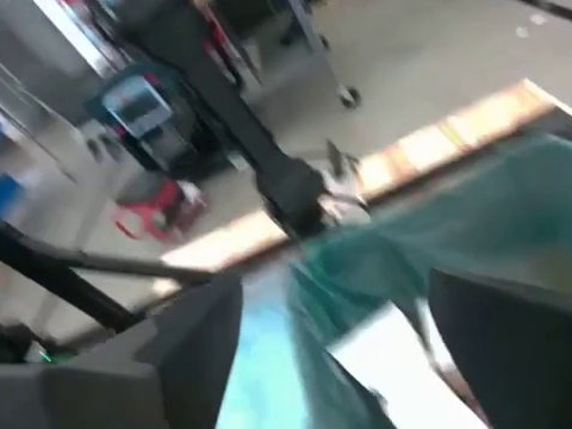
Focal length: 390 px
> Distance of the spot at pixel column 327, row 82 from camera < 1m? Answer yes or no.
No
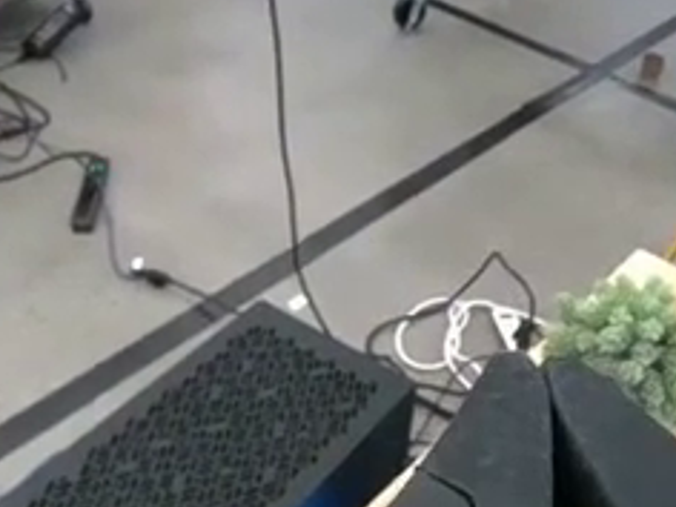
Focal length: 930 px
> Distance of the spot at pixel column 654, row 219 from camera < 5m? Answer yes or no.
Yes
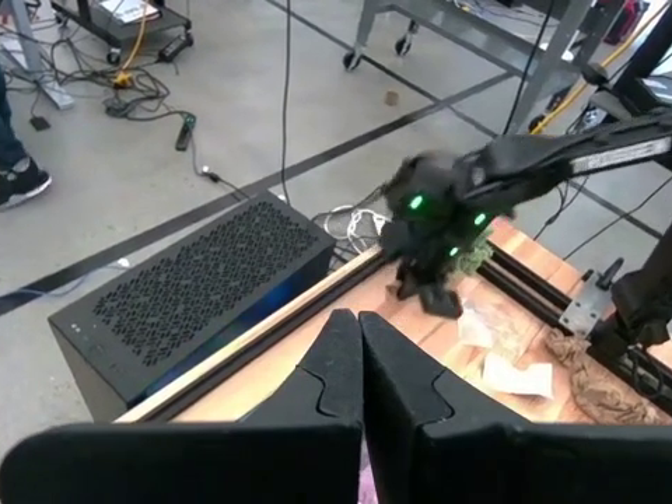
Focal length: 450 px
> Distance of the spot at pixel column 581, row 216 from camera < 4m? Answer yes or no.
Yes
